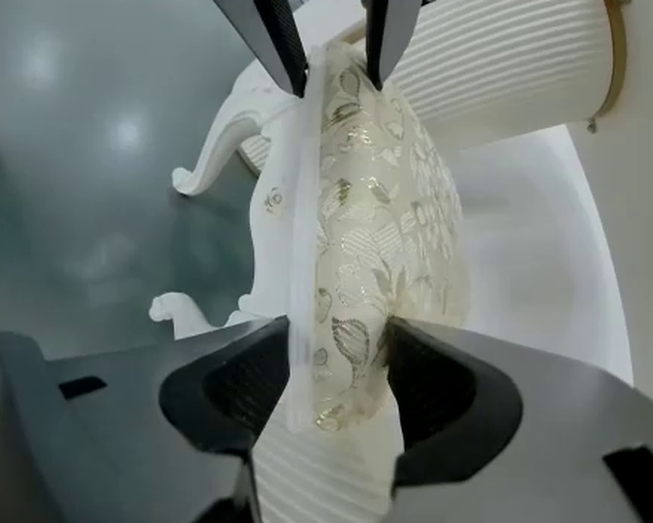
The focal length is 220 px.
Q1. How much distance separates the camera from the surface at (304, 376)? Reply in plain English.
A1. Looks like 3.7 inches.

Q2. please estimate depth for the surface at (177, 61)
Reply in plain English.
A2. Close to 9.9 inches.

Q3. Give me the range from the camera to the surface at (390, 247). Reply in plain English.
A3. I'd estimate 4.0 inches.

Q4. If I'm looking through this camera, how far away is the surface at (168, 45)? Reply in plain English.
A4. Looks like 9.3 inches.

